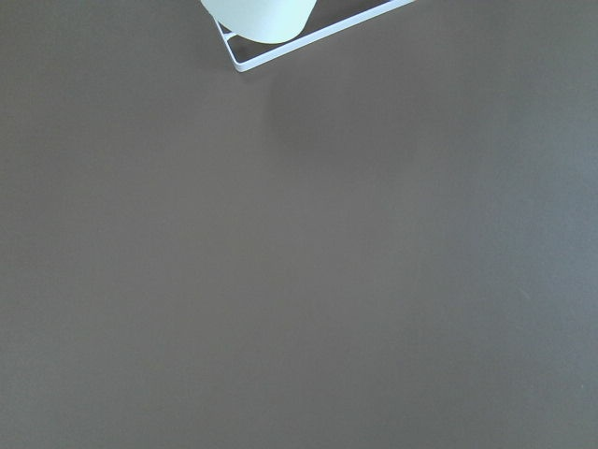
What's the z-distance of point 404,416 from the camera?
~353mm
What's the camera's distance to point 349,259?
~354mm
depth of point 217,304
~345mm
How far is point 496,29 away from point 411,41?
~76mm
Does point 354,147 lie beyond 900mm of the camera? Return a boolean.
false
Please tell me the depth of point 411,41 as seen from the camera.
~363mm
